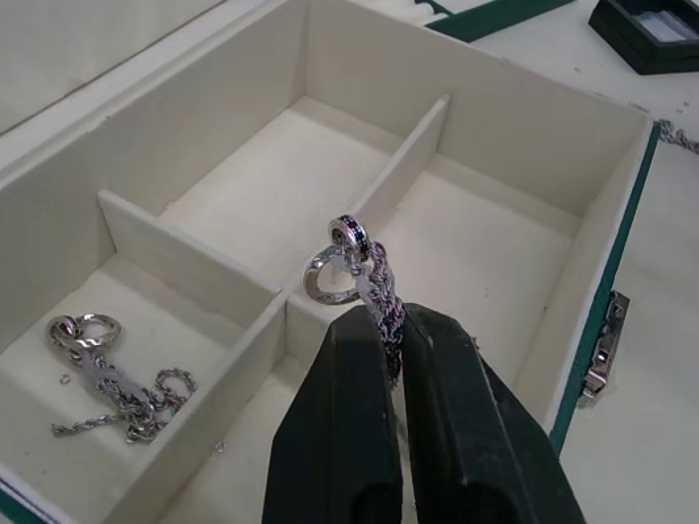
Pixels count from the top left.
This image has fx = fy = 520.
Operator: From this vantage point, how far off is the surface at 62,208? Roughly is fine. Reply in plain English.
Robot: Looking through the camera, the surface at 62,208 is about 17 cm away.
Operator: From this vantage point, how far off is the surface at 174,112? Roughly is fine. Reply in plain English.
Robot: Looking through the camera, the surface at 174,112 is about 20 cm away.
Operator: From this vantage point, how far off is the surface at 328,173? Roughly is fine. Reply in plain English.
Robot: Looking through the camera, the surface at 328,173 is about 25 cm away.
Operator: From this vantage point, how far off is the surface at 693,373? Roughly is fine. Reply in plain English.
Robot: Looking through the camera, the surface at 693,373 is about 21 cm away.
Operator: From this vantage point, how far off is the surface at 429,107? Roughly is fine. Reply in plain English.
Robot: Looking through the camera, the surface at 429,107 is about 25 cm away.
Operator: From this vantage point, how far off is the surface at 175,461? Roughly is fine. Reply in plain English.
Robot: Looking through the camera, the surface at 175,461 is about 14 cm away.
